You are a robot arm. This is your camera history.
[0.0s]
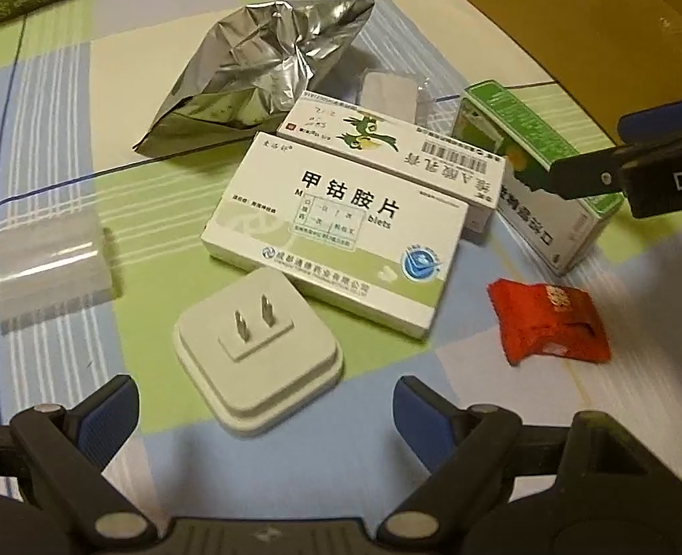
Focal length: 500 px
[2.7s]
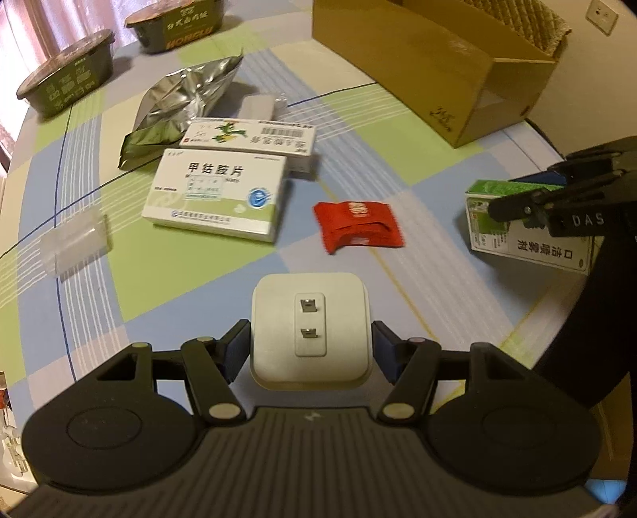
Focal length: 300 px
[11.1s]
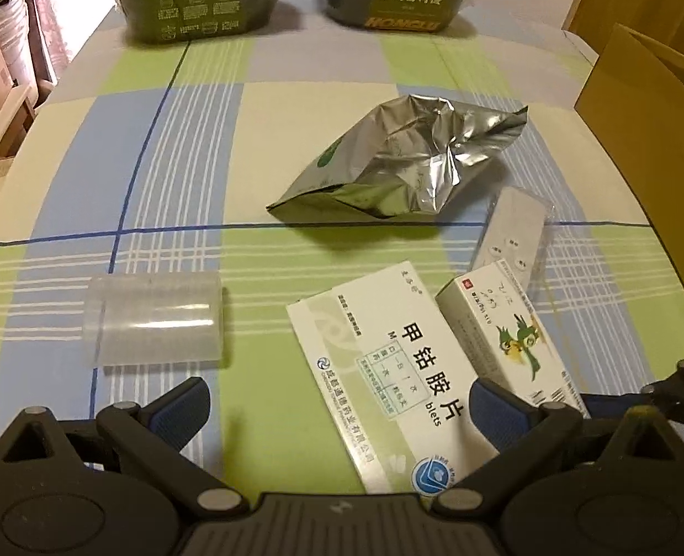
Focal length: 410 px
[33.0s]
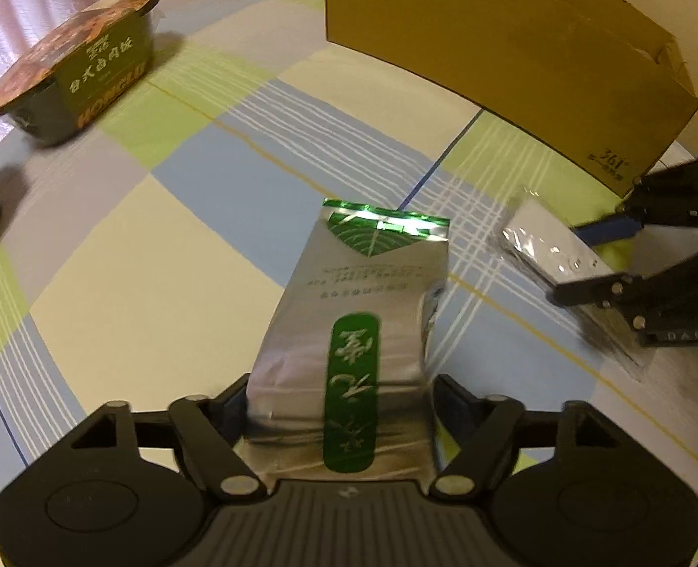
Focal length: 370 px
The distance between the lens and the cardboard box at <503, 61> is 248 millimetres.
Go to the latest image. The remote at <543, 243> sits 219 millimetres from the camera.
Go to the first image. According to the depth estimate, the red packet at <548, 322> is 245 millimetres from the camera.
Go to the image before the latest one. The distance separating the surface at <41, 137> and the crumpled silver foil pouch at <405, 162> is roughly 318 millimetres.
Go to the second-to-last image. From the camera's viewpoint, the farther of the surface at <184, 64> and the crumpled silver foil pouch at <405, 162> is the surface at <184, 64>.
